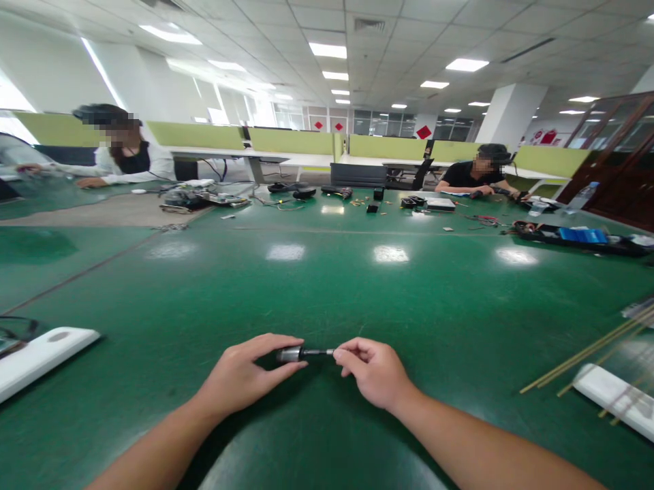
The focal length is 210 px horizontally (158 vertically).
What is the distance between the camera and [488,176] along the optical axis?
136.5 centimetres

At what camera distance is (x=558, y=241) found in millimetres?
666

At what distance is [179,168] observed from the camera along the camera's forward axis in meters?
2.062

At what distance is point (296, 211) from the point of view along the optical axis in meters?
1.083

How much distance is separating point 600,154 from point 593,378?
17.642ft

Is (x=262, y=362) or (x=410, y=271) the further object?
(x=410, y=271)

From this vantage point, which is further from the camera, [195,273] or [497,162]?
[497,162]

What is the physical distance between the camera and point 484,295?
1.505 ft

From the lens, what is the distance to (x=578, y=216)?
93.0cm

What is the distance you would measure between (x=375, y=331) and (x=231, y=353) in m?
0.242

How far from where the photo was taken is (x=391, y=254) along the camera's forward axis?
658mm

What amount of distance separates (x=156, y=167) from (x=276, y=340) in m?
1.888

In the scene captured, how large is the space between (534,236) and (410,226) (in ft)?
1.679

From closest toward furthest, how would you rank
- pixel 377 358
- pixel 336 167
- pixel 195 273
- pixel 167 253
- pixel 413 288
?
1. pixel 377 358
2. pixel 413 288
3. pixel 195 273
4. pixel 167 253
5. pixel 336 167

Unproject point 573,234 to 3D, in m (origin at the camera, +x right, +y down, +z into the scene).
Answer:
(0.984, -0.056, 0.665)

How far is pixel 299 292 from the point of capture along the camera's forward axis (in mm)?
528

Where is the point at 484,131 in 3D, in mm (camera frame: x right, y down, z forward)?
(4186, -4041, 4904)

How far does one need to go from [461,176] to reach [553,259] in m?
1.200

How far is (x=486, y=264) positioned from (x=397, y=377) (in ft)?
1.756

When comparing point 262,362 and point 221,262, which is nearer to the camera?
point 262,362

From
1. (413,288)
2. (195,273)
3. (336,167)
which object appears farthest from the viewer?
(336,167)

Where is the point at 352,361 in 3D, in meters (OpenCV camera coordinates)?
(0.037, 0.213, 0.286)

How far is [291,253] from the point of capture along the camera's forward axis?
27.31 inches
